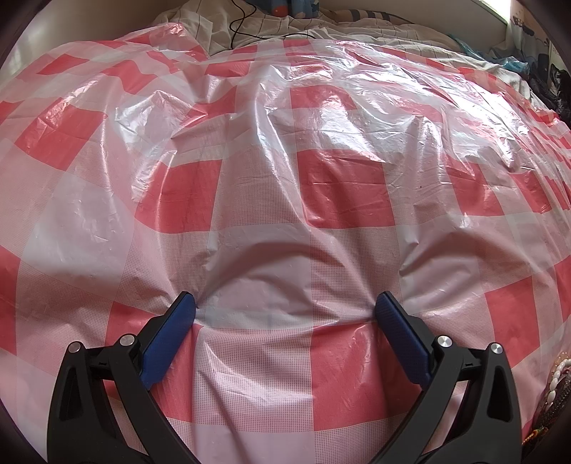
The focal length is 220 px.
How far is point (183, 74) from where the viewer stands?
8.86 inches

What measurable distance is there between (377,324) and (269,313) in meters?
0.052

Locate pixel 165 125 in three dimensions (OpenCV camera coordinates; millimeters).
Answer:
(-103, -93, 156)

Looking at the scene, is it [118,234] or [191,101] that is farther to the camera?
[191,101]

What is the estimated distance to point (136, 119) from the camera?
0.424ft

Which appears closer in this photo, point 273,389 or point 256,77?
point 273,389

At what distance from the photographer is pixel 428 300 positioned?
0.092 meters

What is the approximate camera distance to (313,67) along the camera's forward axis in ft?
0.768

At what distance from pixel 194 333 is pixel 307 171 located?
0.359ft

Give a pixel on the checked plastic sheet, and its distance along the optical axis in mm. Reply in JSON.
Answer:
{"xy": [271, 185], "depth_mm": 124}

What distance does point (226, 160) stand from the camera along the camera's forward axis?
139mm

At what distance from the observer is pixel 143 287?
0.325ft

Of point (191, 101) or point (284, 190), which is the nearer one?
point (284, 190)

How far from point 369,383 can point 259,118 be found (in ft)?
0.584

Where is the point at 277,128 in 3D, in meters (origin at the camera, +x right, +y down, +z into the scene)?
(-0.005, -0.075, 0.146)

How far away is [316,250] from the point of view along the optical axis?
0.110 m

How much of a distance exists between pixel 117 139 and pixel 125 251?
0.082 meters

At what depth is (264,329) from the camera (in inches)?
3.45
